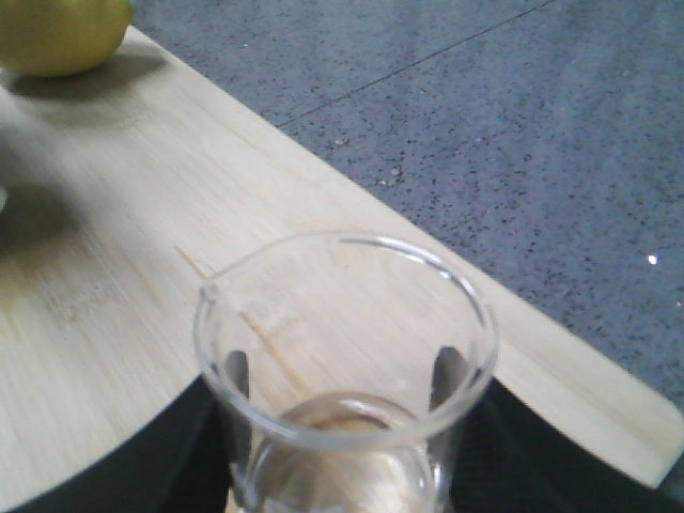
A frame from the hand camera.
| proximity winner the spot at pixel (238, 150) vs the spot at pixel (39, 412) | the spot at pixel (39, 412) |
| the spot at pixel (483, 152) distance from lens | 10.1 in |
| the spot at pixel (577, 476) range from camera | 2.7 in |
